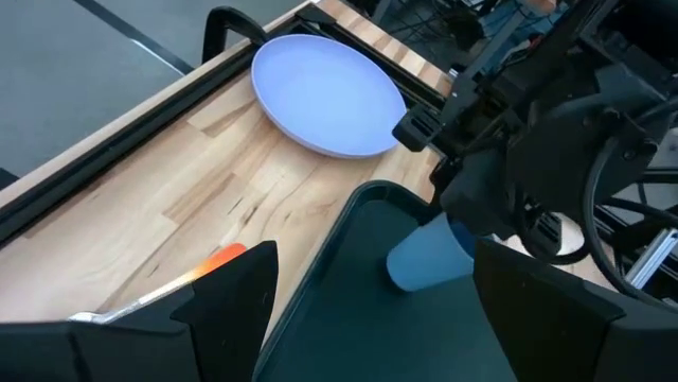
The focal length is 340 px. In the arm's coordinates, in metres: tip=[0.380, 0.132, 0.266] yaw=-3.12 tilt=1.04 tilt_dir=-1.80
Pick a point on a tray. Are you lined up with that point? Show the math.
Tray: pixel (358, 332)
Going straight down, the gripper lands at: (240, 381)
Gap right in the picture ≈ 0.117 m
Gap up in the picture ≈ 0.053 m
Picture right, in the arm's axes = (cos(yaw), sin(yaw)) = (cos(-3.12), sin(-3.12)) = (-1.000, -0.022)
Picture up, in the arm's axes = (-sin(yaw), cos(yaw)) = (0.022, -1.000)
Move = gap right · picture right + gap up · picture up = 0.117 · (-1.000, -0.022) + 0.053 · (0.022, -1.000) = (-0.116, -0.056) m
Target = tip + move = (0.380, 0.132) + (-0.116, -0.056) = (0.264, 0.076) m
Length of the move = √((-0.116)² + (-0.056)²) = 0.129 m
Lined up (within 0.02 m)? 0.129 ≥ 0.02, so no
